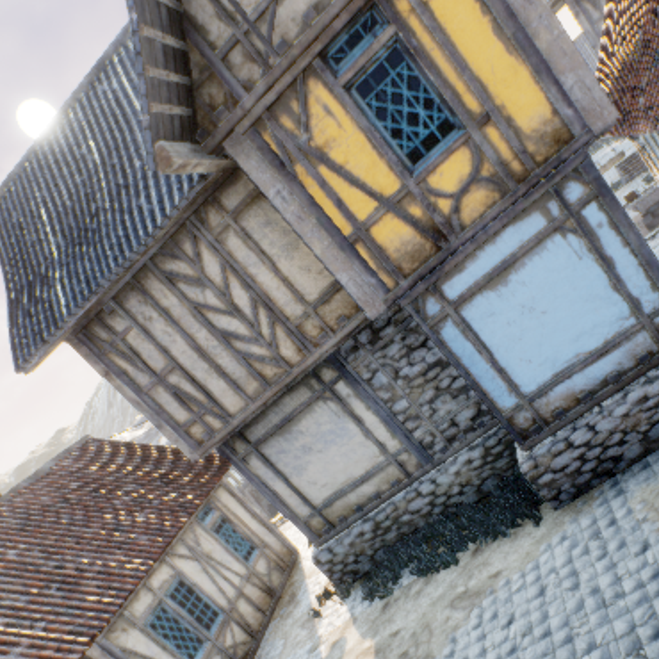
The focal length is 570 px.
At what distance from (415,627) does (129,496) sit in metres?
8.31

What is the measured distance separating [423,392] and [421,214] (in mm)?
3454

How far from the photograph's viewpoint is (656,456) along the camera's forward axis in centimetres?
735

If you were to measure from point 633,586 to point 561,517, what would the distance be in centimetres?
206

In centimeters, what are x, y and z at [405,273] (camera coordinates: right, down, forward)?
(109, -74, 804)

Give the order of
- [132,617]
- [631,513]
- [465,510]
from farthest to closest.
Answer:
[132,617], [465,510], [631,513]

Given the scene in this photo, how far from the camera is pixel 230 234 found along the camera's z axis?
9.40 metres

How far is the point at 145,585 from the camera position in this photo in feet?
36.7

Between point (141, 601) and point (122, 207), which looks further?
point (141, 601)

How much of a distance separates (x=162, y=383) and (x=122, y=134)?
13.5 ft

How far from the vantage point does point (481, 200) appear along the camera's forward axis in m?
7.56

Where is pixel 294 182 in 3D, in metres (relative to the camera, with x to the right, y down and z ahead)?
(-0.39, -1.86, 8.03)

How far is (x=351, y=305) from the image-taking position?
30.4 feet

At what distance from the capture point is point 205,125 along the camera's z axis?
26.6 ft

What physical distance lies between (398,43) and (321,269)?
3.25 meters

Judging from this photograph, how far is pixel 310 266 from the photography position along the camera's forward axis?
9.24m

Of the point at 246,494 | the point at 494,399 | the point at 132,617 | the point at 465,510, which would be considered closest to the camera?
the point at 494,399

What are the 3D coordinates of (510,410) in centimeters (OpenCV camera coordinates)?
(269, 121, 807)

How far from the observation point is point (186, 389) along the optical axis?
10321 millimetres

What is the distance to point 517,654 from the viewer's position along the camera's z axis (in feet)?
20.4

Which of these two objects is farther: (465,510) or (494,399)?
(465,510)

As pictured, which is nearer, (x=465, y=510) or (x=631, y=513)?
(x=631, y=513)

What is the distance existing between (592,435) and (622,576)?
2.16 m
